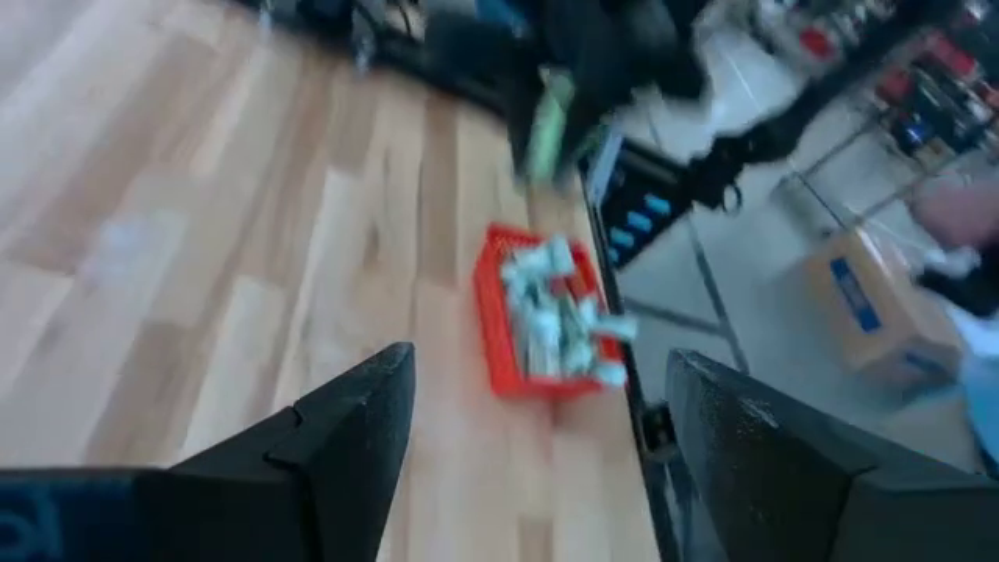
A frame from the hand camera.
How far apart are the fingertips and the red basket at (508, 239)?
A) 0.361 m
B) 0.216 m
A) 0.361 m
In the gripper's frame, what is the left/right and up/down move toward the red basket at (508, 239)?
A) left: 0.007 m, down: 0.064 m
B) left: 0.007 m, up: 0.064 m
A) left: 0.007 m, down: 0.064 m
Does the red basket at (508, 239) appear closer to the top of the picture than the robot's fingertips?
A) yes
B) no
A) yes
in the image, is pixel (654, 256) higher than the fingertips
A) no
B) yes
B) yes
